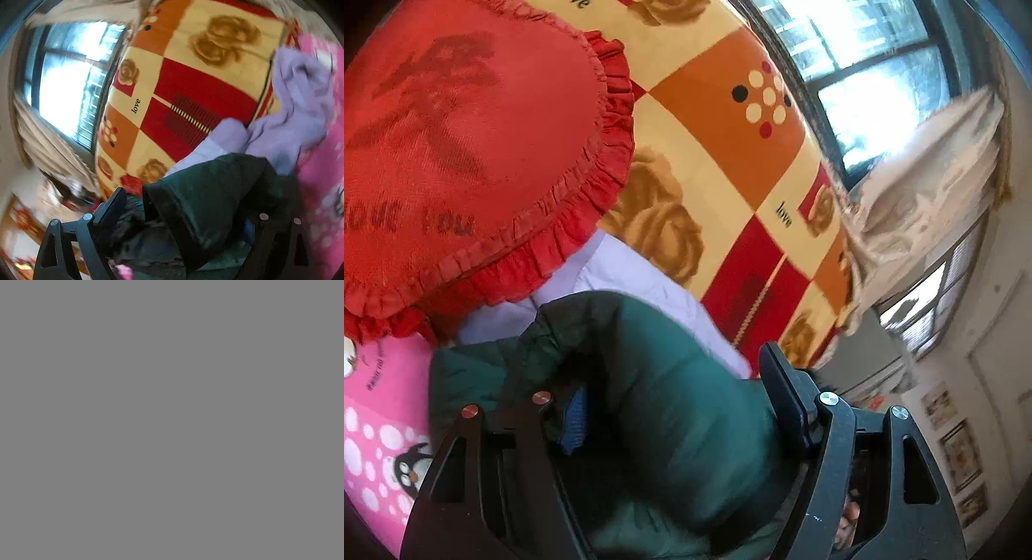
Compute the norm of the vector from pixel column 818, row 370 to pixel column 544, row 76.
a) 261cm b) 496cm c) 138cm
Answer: c) 138cm
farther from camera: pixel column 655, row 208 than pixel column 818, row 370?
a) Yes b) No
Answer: b) No
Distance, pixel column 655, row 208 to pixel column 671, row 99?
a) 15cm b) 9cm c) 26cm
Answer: a) 15cm
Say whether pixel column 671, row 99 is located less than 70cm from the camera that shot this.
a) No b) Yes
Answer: b) Yes
